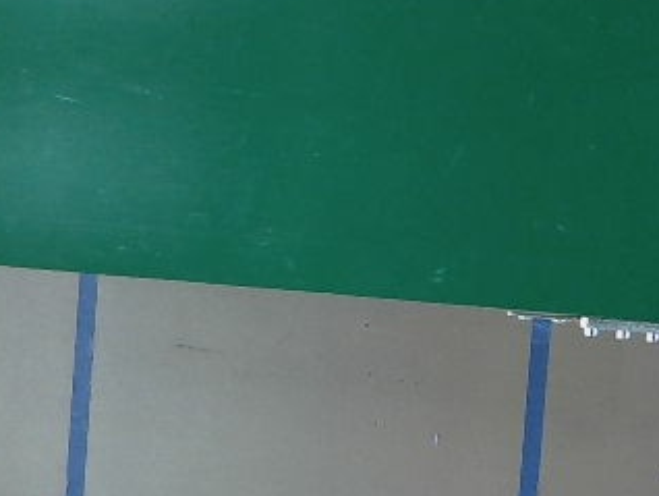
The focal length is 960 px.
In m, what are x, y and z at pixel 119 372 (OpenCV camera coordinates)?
(-0.113, 0.067, 0.537)

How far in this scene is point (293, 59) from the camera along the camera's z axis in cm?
43.7

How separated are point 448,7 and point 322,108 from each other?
74 millimetres

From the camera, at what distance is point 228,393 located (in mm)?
531

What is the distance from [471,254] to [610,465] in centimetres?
16.2

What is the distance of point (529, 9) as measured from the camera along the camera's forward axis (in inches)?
16.61

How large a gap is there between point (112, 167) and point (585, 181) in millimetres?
217

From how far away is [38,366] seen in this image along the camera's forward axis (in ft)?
1.777

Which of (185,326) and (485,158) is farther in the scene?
(185,326)

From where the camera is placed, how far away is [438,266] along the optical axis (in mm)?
435

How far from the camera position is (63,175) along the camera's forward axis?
454mm

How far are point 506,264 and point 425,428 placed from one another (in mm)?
129

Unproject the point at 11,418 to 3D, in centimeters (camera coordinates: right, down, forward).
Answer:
(-17.3, 9.2, 54.6)

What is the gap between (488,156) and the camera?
43.0cm

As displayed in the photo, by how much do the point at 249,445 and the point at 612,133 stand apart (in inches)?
10.11

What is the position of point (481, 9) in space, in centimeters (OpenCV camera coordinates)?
(6.9, -10.8, 42.5)

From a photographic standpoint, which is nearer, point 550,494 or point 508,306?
point 508,306

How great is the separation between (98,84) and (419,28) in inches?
5.91

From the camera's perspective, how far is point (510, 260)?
1.416 ft

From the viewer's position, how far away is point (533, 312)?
1.421ft

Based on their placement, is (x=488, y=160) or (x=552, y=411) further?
(x=552, y=411)
